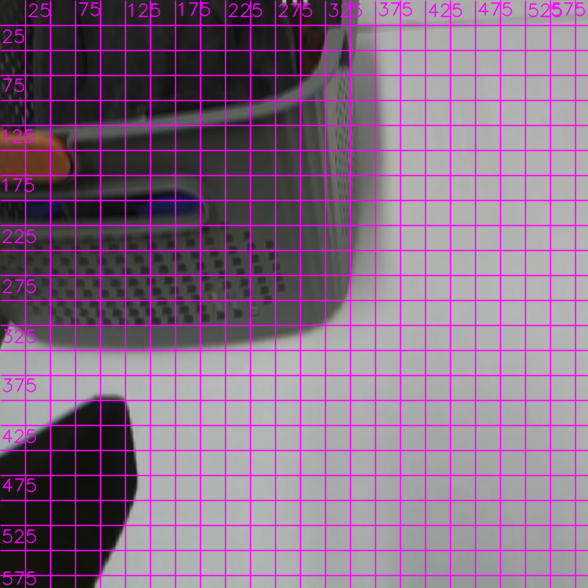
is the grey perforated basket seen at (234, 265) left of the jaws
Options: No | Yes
Yes
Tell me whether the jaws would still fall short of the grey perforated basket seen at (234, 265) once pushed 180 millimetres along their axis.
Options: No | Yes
Yes
